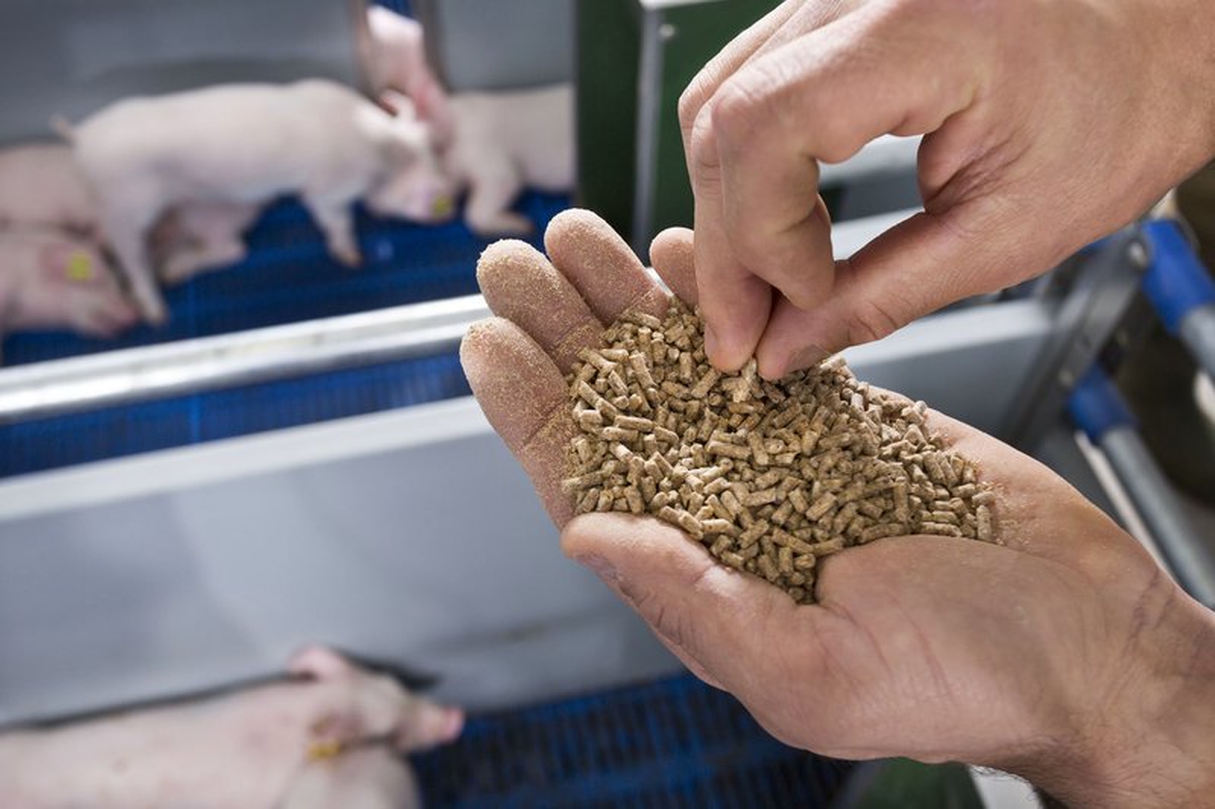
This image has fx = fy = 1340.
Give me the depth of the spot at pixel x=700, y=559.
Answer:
0.90 m.
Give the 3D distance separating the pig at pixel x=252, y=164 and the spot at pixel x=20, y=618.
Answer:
0.65 m.
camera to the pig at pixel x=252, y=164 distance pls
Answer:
1.61 m.
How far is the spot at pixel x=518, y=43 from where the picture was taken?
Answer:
1.77 m.
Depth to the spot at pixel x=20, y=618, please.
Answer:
1.16 m.
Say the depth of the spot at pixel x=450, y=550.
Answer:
1.21 m.
